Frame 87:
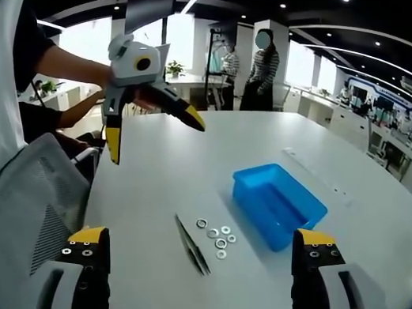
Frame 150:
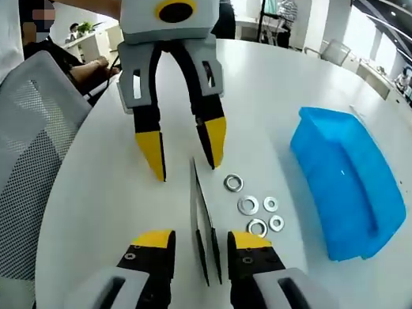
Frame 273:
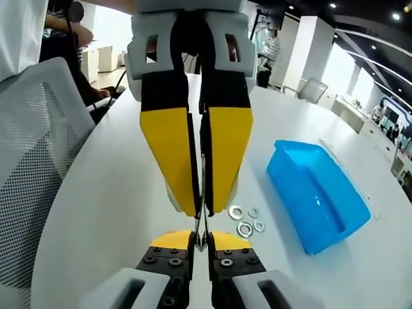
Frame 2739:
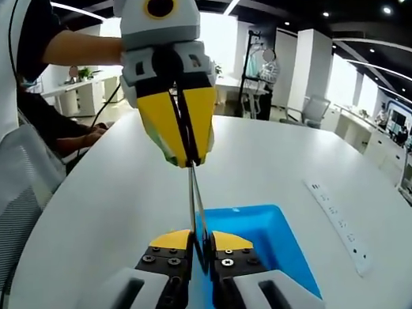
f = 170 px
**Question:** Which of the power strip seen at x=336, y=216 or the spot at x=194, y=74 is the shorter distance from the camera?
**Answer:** The spot at x=194, y=74.

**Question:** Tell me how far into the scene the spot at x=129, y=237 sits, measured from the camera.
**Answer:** 20.4 cm.

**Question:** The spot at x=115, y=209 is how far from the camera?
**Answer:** 24.5 cm.

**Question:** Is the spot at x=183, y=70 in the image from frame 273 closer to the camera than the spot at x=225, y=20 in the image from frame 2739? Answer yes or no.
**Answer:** Yes.

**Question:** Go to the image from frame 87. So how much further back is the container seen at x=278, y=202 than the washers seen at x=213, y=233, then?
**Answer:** 6.6 cm.

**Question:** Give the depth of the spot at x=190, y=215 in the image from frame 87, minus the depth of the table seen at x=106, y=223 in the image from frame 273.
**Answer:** 14.2 cm.

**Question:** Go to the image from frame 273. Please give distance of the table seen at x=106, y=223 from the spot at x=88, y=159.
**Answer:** 11.1 cm.

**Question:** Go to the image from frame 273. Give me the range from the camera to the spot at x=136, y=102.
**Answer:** 36.6 cm.

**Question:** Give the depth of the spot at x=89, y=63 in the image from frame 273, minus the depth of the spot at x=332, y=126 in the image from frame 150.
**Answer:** 206.9 cm.

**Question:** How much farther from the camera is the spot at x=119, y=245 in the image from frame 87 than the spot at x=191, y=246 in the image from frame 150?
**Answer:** 8.8 cm.

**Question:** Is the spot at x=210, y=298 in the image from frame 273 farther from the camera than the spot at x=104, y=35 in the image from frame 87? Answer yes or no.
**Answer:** No.

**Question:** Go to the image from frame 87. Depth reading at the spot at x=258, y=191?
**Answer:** 34.7 cm.

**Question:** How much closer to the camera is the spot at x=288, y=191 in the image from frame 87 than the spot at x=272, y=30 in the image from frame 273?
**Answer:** 108.4 cm.

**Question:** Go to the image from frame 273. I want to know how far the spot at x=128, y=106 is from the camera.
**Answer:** 34.1 cm.

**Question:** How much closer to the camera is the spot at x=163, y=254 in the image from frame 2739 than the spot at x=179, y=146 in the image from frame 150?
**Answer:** 11.2 cm.

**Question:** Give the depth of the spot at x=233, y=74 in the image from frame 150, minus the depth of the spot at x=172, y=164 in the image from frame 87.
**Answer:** -10.0 cm.

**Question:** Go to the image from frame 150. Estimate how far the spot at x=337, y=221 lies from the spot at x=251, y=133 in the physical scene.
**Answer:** 14.4 cm.

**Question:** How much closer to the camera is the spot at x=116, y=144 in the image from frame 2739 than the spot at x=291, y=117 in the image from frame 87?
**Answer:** 50.6 cm.

